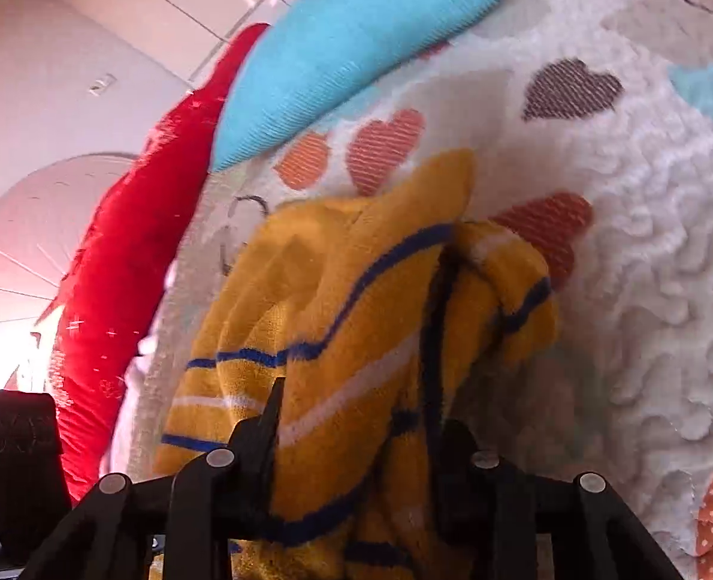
Give me the range from the camera to the spot at pixel <598, 402>.
11.5 cm
I'd like to know which is nearer the camera: the spot at pixel <232, 454> or the spot at pixel <186, 258>.
the spot at pixel <232, 454>
20 cm: is the spot at pixel <271, 74> farther than that from the camera?
yes
Depth of the spot at pixel <69, 394> from the viewer?
47.9 cm
Find the real distance, not the image one, between the spot at pixel <271, 74> and the spot at pixel <232, 454>.
41.4 cm
